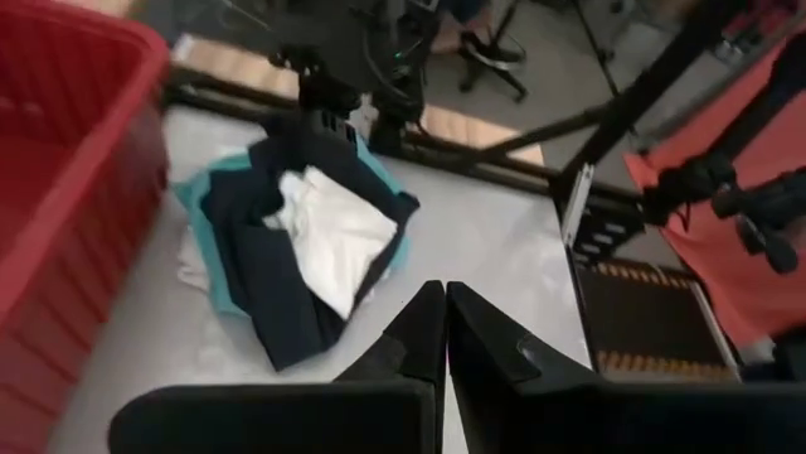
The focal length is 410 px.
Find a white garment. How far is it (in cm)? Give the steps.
Position in the image: (340, 228)
Edges: (299, 269), (350, 193)
Apparent size = √((350 - 299)² + (269 - 193)²) = 92 px
True size ≈ 10.9 cm
Distance = focal length · true size / apparent size = 410 · 10.9 / 92 = 48.6 cm
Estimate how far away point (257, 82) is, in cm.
74.5
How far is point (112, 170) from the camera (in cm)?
36.2
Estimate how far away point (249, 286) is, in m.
0.445
